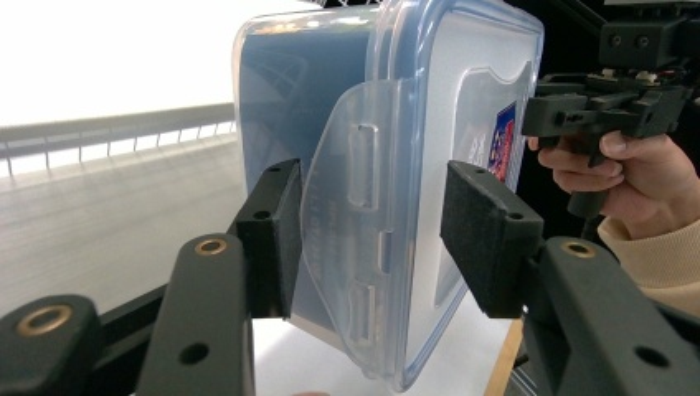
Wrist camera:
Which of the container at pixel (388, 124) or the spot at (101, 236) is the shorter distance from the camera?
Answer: The container at pixel (388, 124)
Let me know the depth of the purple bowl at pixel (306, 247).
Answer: Not in view
